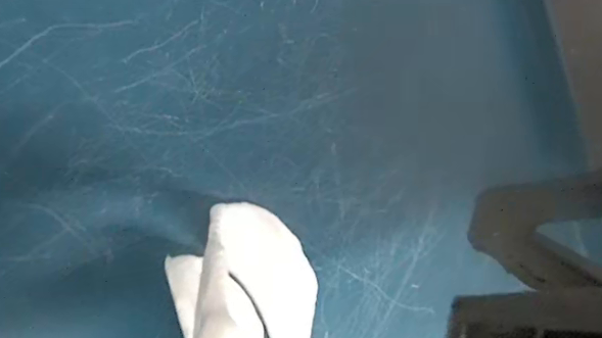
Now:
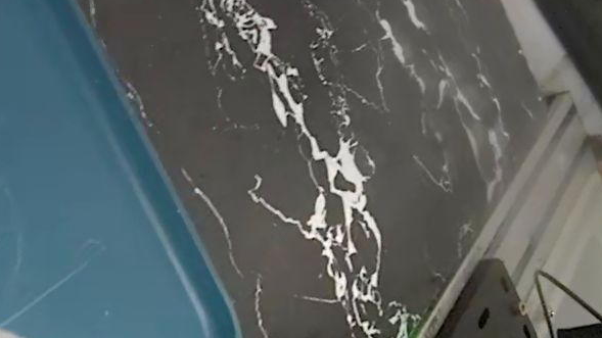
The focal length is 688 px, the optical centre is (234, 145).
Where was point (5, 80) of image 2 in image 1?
[498, 105]
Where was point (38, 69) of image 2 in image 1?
[521, 104]
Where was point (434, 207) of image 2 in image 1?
out of view
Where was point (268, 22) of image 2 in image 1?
out of view
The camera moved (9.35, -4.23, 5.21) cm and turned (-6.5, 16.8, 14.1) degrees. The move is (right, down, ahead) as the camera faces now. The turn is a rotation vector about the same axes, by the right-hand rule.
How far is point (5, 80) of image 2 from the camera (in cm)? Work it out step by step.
In image 1: (498, 105)
Lens distortion: small
With the camera's turn undone = (498, 105) rotated by (6.5, -16.8, -14.1) degrees = (263, -6)
Shift in x = 263 - 5 = 258 px
Pixels from centre = 263 - 234 = 29 px
Depth = (focal length * move right - pixels from centre * move ahead) / shift = (688 * 9.35 - 29 * 5.21) / 258 = (6432.8 - 151.09) / 258 = 6281.71 / 258 = 24.3 cm
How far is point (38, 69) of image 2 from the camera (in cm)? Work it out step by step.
In image 1: (521, 104)
Lens distortion: small
With the camera's turn undone = (521, 104) rotated by (6.5, -16.8, -14.1) degrees = (282, -11)
Shift in x = 282 - 38 = 244 px
Pixels from centre = 282 - 234 = 48 px
Depth = (focal length * move right - pixels from centre * move ahead) / shift = (688 * 9.35 - 48 * 5.21) / 244 = (6432.8 - 250.08) / 244 = 6182.72 / 244 = 25.3 cm
